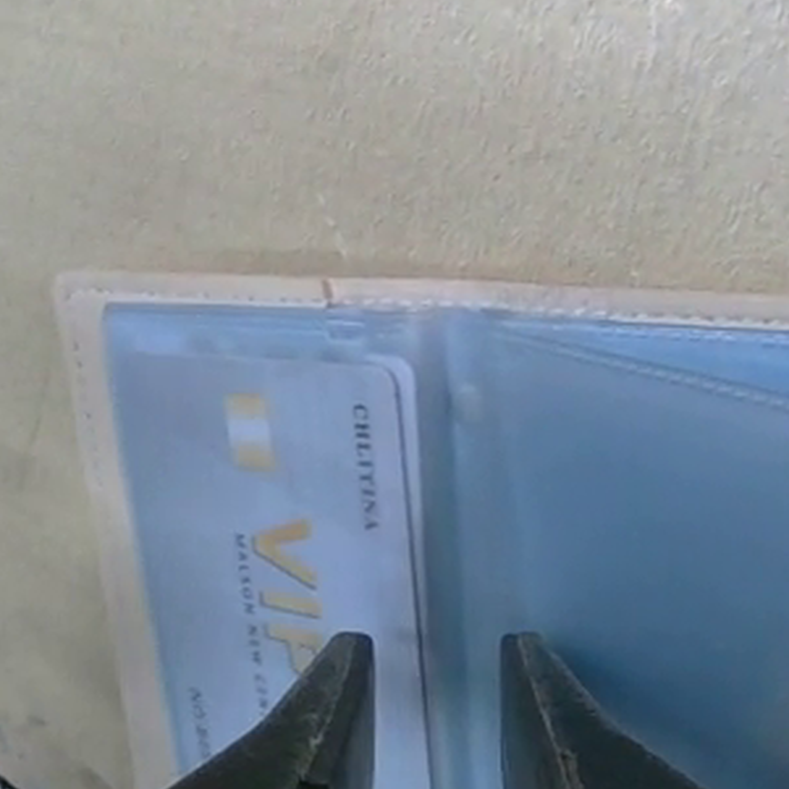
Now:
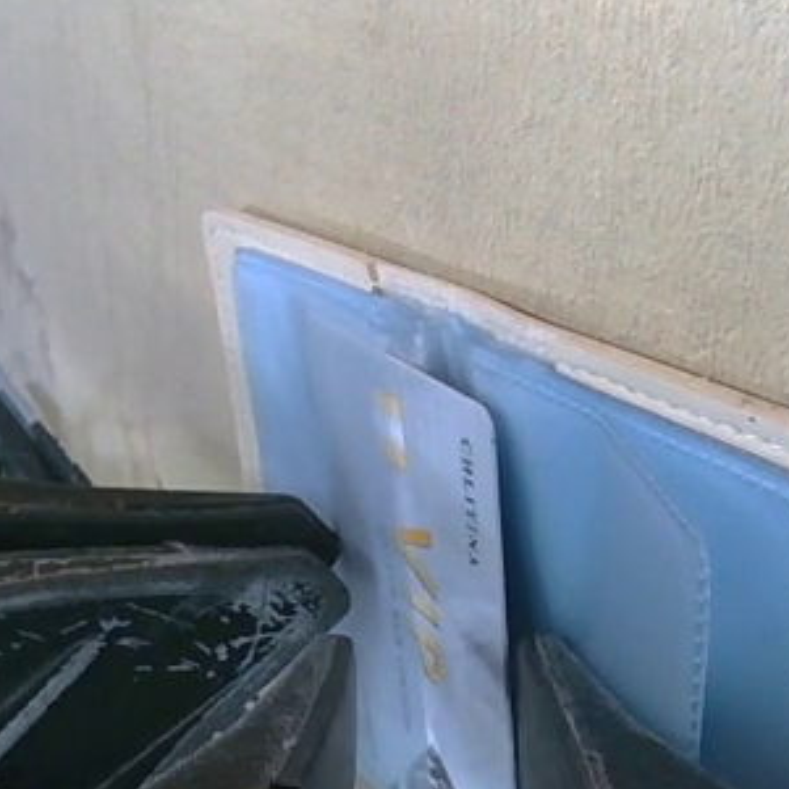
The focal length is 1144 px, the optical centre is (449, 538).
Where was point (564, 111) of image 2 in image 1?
[580, 146]
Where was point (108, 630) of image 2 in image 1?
moved
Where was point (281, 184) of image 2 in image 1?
[149, 204]
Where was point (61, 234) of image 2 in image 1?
out of view
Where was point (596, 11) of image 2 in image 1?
[633, 61]
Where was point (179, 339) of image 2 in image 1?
out of view
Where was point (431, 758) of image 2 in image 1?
out of view
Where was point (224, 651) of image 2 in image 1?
moved
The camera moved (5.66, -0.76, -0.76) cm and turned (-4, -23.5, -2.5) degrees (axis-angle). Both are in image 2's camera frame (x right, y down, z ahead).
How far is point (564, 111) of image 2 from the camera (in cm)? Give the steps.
In image 1: (580, 146)
Lens distortion: small
With the camera's turn undone = (580, 146) rotated by (4, 23.5, 2.5) degrees = (1147, 3)
Parallax in x = 1147 - 564 = 583 px
Pixels from centre = 1147 - 449 = 698 px
Depth = (focal length * move right - pixels from centre * move ahead) / parallax = (1144 * 5.66 - 698 * (-0.76)) / 583 = (6475.04 - (-530.48)) / 583 = 7005.52 / 583 = 12.0 cm
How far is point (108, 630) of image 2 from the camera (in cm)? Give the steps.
In image 1: it moved, so can't triangulate
Depth ≈ 16.3 cm
